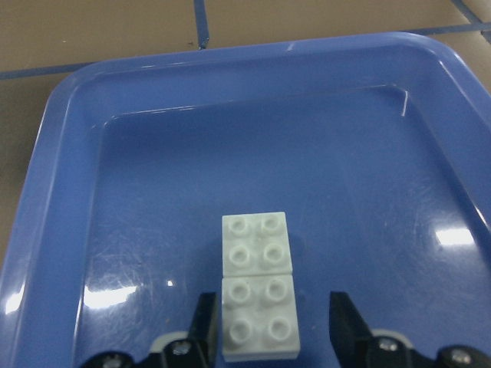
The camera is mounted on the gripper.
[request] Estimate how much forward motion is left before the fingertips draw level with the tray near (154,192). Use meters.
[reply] About 0.061 meters.
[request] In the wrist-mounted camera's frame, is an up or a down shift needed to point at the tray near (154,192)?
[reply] That's a move up.
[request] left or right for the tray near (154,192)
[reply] Left, I think.
